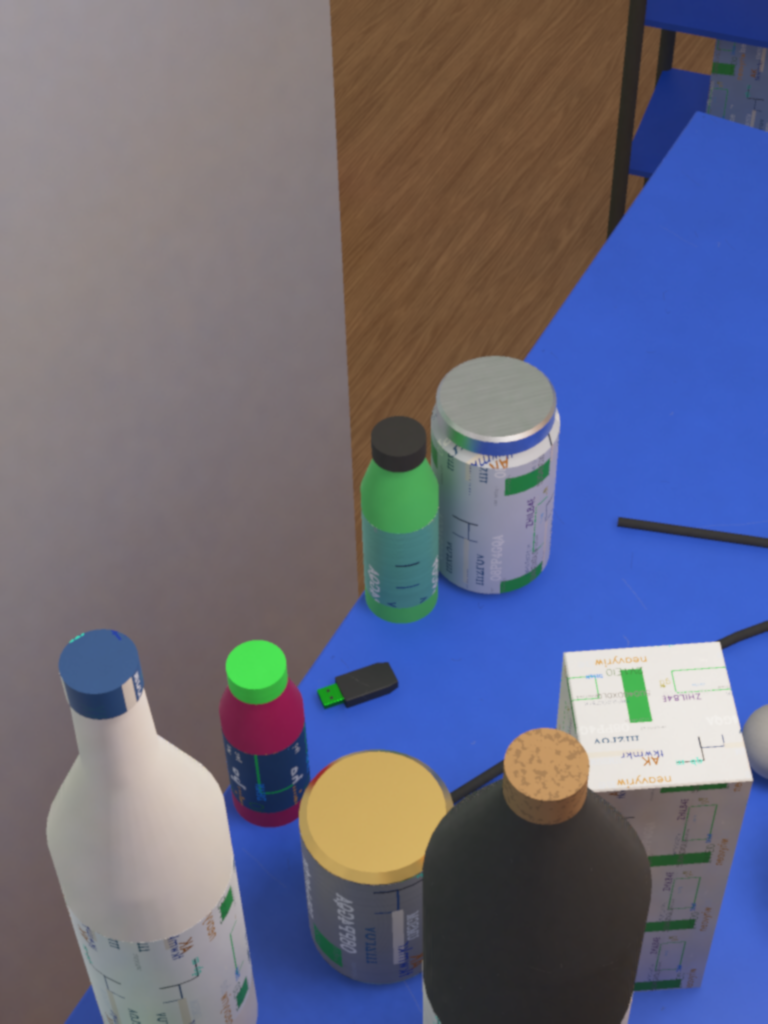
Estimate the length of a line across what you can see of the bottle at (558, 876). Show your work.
Actual size ≈ 8.7 cm
Opposite edges: (422, 876), (650, 876)
Size in pixels = 650 - 422 = 228 px
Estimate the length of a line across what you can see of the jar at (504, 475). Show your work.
Actual size ≈ 6.8 cm
Opposite edges: (434, 475), (555, 475)
Size in pixels = 555 - 434 = 121 px
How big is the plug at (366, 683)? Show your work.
Actual size ≈ 4.5 cm
Opposite edges: (320, 699), (394, 674)
Size in pixels = √((394 - 320)² + (699 - 674)²) = 78 px
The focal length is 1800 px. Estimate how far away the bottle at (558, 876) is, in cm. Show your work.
Depth = focal length · actual size / size in pixels = 1800 · 8.7 / 228 = 68.7 cm
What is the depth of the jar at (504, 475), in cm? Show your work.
Depth = focal length · actual size / size in pixels = 1800 · 6.8 / 121 = 101.2 cm
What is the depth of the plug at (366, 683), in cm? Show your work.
Depth = focal length · actual size / size in pixels = 1800 · 4.5 / 78 = 103.8 cm
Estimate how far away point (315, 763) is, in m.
0.998
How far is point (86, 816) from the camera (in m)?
0.724
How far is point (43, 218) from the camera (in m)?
1.229
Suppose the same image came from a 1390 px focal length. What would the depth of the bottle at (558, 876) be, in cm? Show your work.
Depth = focal length · actual size / size in pixels = 1390 · 8.7 / 228 = 53.0 cm
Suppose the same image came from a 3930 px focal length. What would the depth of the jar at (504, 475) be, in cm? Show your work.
Depth = focal length · actual size / size in pixels = 3930 · 6.8 / 121 = 220.9 cm
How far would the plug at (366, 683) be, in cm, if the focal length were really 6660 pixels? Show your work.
Depth = focal length · actual size / size in pixels = 6660 · 4.5 / 78 = 384.2 cm
